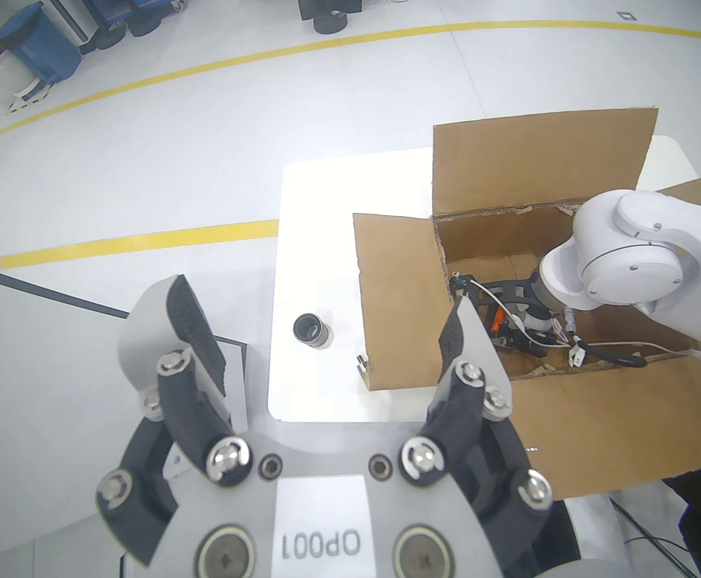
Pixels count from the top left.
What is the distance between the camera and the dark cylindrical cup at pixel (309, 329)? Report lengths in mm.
Approximately 445 millimeters.
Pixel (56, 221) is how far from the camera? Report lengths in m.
The camera is 1.51 meters from pixel (56, 221).
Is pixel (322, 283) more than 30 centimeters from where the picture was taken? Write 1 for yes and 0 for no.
1
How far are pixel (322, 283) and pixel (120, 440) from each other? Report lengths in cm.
Just about 48 centimeters.
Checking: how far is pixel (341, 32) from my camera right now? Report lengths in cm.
Pixel (341, 32) sits about 182 centimeters away.
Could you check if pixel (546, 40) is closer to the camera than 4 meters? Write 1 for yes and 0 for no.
1
